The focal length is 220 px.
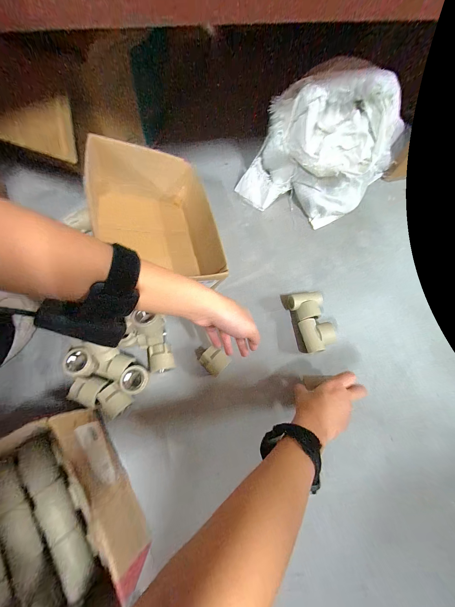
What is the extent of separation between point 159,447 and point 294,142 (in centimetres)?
65.4

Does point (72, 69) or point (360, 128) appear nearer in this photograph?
point (72, 69)

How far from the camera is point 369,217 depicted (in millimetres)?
549

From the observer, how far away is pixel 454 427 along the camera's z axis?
0.40 m

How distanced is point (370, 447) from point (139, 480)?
393mm

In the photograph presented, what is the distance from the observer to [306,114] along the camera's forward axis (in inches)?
16.90

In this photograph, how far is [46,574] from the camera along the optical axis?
26.7cm

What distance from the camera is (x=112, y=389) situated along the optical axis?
357 millimetres

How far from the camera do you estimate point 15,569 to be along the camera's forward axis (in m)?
0.26

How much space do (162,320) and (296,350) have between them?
0.27m

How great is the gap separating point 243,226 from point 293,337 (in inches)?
11.38

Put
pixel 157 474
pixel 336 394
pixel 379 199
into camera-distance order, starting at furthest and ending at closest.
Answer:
pixel 379 199
pixel 157 474
pixel 336 394

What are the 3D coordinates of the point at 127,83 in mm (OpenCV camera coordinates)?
(-169, -372, 370)

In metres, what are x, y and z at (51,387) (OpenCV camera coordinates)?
(-0.312, 0.149, 0.388)

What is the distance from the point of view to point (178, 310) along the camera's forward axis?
0.22 metres

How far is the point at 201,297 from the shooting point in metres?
0.21

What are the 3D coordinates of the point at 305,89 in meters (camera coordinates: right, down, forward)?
(0.144, -0.394, 0.403)

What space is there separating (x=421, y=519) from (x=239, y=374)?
14.28 inches

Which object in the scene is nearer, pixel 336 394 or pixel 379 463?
pixel 336 394

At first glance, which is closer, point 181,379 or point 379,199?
point 181,379

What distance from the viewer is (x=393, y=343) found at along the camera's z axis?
44.3 cm

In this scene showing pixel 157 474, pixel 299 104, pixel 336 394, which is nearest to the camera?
pixel 336 394

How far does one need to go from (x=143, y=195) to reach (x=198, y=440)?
508 millimetres
